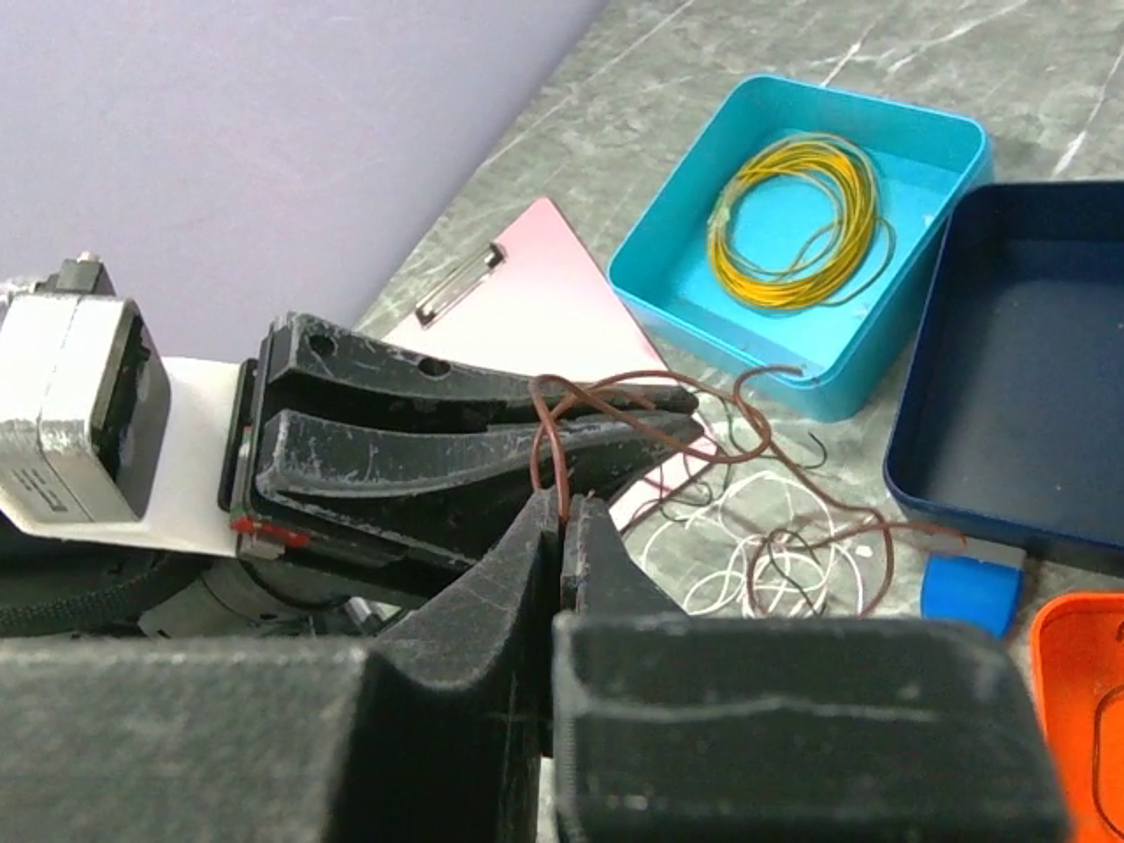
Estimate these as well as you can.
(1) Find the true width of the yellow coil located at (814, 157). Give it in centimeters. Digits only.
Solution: 11.5
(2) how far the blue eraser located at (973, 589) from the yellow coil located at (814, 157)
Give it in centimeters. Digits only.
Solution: 30.9
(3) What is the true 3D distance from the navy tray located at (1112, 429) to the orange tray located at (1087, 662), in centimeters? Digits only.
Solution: 11.8
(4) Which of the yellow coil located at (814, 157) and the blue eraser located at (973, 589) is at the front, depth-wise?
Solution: blue eraser
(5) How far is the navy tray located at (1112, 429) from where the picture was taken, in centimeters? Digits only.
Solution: 38.3
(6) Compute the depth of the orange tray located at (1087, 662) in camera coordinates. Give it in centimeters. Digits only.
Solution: 35.1
